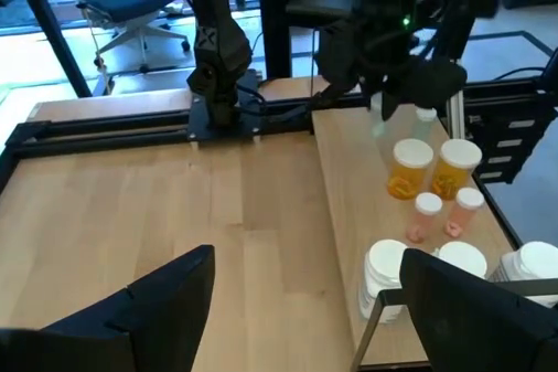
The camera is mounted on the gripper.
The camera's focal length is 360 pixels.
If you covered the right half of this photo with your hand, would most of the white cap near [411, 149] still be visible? No
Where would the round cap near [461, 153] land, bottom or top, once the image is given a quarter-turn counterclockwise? Top
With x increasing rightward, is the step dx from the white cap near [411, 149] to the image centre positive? No
